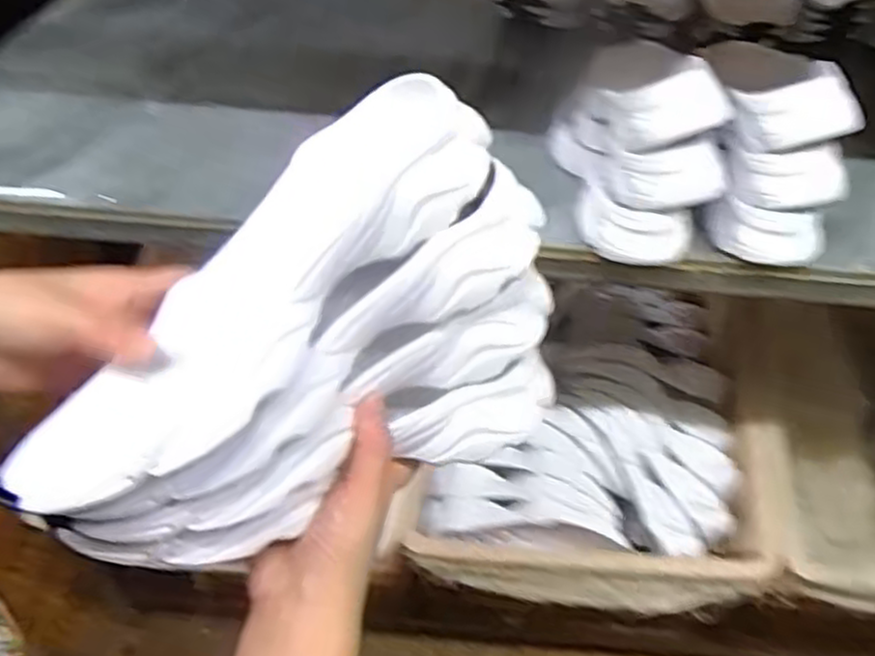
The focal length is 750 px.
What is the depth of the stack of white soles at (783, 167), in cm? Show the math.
Opposite edges: (780, 50), (780, 266)
Actual size ≈ 18.4 cm
Apparent size = 266 - 50 = 216 px
Depth = focal length × actual size / apparent size = 750 × 18.4 / 216 = 63.9 cm
